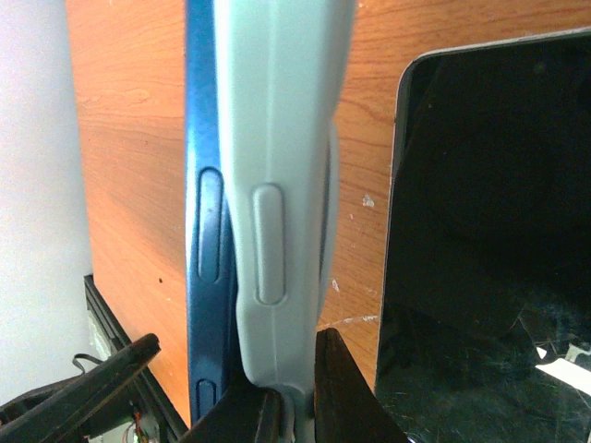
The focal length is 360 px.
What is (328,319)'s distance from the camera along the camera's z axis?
182 millimetres

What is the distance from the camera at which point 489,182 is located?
0.347 feet

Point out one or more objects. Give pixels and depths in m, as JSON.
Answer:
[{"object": "pale grey phone case", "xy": [277, 138], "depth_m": 0.038}]

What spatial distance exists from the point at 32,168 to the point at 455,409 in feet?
2.30

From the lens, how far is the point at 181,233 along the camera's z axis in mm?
307

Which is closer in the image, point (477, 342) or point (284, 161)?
point (284, 161)

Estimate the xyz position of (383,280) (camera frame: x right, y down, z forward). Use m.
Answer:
(0.035, 0.024, 0.144)

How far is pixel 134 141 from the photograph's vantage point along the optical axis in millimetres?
367

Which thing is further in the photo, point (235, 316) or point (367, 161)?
point (367, 161)

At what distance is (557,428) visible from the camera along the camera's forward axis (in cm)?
10.3

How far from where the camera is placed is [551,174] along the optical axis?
93 mm

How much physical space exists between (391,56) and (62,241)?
70.8cm

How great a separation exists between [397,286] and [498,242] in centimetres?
4.2

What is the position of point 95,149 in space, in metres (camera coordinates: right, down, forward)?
(-0.275, -0.098, 0.495)

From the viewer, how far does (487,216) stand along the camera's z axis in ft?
0.35

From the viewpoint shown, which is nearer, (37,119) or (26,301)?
(37,119)

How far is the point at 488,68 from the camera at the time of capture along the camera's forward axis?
0.10 m

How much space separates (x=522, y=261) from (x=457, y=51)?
0.07 metres
